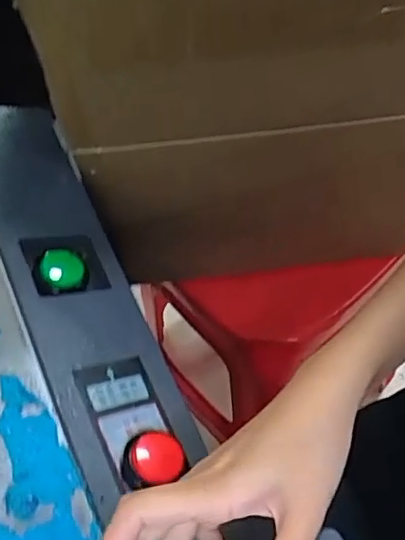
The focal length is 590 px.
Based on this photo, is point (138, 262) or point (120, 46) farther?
point (138, 262)

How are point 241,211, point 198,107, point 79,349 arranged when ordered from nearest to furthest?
point 79,349 < point 198,107 < point 241,211

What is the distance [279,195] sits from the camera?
602 mm

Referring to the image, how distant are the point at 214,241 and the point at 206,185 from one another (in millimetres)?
88

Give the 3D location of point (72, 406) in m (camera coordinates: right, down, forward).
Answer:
(-0.088, 0.094, 0.399)

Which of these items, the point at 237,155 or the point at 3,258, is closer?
the point at 3,258

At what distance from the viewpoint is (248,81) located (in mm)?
475

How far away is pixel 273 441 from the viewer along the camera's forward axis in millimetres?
294

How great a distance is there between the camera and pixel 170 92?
474 millimetres

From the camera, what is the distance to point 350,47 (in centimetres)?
45.5

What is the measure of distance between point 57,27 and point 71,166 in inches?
6.53

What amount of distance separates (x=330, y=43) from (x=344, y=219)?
23.6 centimetres

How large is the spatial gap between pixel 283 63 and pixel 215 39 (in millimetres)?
59

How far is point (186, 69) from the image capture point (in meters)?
0.46

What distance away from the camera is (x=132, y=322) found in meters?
0.47

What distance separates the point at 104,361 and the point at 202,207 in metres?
0.23

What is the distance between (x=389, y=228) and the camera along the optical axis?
66.8 centimetres

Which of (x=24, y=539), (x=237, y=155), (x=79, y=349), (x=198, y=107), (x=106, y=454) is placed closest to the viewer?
(x=24, y=539)

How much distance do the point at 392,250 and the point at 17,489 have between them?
1.728ft

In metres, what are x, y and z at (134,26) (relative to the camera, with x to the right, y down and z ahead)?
(-0.045, -0.163, 0.418)

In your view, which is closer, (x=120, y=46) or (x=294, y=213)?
(x=120, y=46)

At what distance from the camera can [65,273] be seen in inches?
18.98

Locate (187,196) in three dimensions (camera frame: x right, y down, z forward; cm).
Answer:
(-1.4, -7.0, 58.7)
